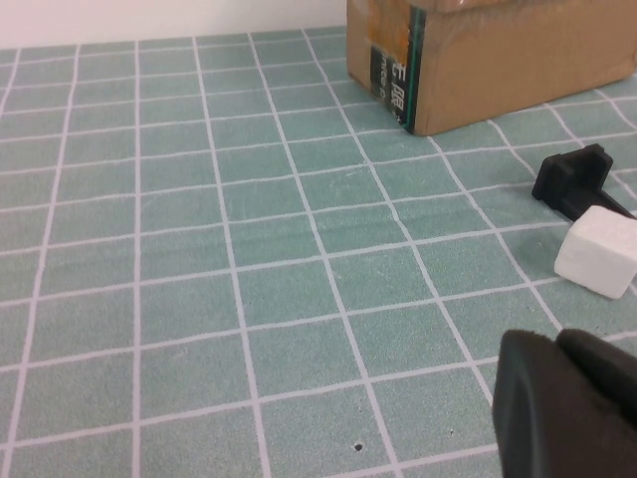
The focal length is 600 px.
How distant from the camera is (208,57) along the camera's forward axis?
1.640 feet

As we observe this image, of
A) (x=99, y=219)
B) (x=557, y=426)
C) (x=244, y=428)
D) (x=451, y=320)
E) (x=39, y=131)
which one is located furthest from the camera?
(x=39, y=131)

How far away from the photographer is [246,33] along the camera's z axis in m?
0.536

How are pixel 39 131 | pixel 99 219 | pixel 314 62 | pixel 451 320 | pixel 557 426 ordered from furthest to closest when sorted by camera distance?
pixel 314 62, pixel 39 131, pixel 99 219, pixel 451 320, pixel 557 426

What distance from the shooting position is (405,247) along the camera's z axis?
12.84 inches

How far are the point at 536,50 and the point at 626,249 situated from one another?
0.580 feet

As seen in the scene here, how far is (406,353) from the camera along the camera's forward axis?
0.273m

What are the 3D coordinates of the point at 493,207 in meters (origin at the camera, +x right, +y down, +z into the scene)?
(0.104, -0.026, 0.352)

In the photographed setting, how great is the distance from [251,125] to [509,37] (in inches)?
6.96

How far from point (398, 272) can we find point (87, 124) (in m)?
0.247

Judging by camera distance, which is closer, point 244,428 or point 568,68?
point 244,428

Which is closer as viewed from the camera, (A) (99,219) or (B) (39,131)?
(A) (99,219)

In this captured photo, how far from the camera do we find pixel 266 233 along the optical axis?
334mm

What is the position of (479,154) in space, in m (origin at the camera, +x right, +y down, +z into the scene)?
(0.106, -0.063, 0.393)

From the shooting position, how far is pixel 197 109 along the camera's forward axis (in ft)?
1.432

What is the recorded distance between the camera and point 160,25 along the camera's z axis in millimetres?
523

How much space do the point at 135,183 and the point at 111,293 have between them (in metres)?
0.093

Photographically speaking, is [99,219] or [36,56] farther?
[36,56]

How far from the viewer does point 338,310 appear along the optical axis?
292mm

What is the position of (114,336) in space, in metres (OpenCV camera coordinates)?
(-0.092, 0.038, 0.279)

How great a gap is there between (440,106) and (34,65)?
0.325 meters

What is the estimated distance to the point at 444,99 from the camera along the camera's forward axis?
1.283ft

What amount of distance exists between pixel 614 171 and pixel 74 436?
0.337 m
